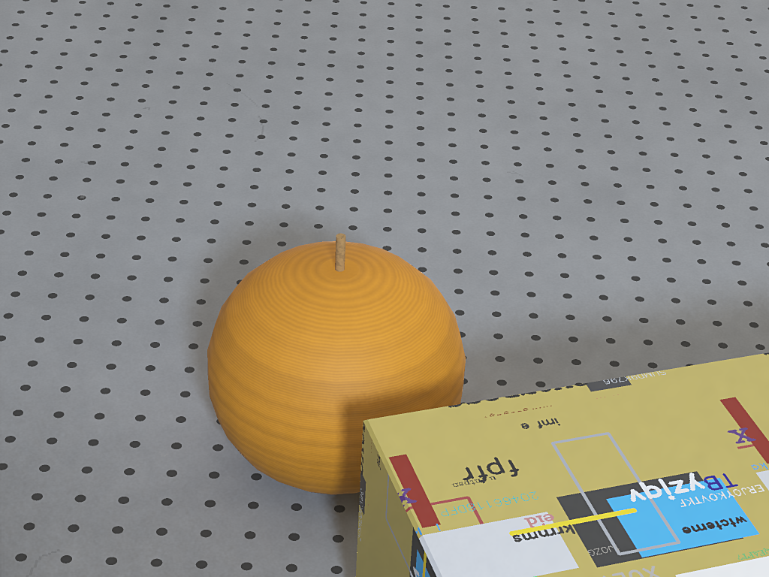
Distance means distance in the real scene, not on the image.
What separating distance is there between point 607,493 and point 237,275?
0.206m

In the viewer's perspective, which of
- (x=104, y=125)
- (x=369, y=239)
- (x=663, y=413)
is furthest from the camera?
(x=104, y=125)

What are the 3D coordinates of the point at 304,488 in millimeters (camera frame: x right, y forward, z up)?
(-21, 446, -52)

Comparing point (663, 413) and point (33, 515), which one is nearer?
point (663, 413)

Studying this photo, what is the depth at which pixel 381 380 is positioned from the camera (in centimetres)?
42.6

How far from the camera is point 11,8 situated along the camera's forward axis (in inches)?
27.45

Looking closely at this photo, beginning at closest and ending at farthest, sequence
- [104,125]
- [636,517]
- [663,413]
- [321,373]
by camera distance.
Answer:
[636,517] < [663,413] < [321,373] < [104,125]

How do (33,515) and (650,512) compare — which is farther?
(33,515)

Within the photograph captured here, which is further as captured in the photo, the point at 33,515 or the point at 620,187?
the point at 620,187

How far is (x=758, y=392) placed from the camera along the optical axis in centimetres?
40.3

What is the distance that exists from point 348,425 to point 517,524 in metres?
0.076

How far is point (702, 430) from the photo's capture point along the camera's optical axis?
39.1 centimetres

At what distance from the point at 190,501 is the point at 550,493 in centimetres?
12.6

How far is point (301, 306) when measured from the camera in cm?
43.0

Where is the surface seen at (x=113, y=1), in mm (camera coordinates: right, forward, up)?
(-112, 707, 119)

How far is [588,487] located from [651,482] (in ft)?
0.047

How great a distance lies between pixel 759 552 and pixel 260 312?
0.143 metres

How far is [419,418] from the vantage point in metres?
0.390

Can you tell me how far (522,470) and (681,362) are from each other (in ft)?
0.513

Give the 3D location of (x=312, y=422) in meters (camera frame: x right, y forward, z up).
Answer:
(-0.018, 0.427, -0.034)

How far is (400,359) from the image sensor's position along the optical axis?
1.406ft

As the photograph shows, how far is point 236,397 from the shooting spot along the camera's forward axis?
0.435m

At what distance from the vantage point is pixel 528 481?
0.374 m
